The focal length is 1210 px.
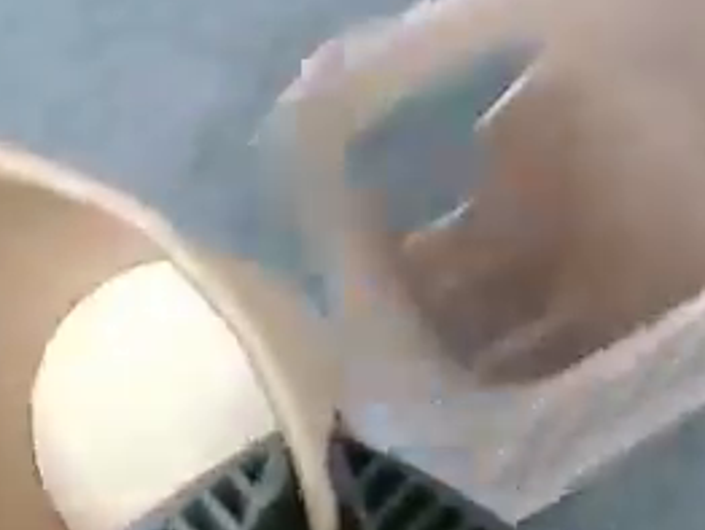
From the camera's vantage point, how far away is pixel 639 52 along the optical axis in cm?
38.8

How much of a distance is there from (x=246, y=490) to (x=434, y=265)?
260 millimetres

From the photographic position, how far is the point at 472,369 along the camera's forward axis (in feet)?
1.188

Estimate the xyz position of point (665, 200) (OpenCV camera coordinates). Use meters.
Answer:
(0.097, -0.020, 0.371)

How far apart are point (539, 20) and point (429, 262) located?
87mm

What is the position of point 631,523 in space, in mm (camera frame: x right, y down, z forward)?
(78, 72, 333)

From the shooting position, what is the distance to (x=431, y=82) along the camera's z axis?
390mm

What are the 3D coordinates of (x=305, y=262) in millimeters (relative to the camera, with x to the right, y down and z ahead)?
(-14, -1, 372)

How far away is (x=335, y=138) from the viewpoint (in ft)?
1.264

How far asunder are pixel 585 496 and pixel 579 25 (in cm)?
15.2

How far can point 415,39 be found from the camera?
392mm

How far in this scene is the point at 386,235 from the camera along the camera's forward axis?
1.238 ft

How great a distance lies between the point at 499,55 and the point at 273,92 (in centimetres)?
7.4

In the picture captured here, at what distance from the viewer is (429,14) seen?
39.3 centimetres

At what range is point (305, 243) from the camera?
37.4 cm

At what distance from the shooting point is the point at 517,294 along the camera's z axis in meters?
0.370
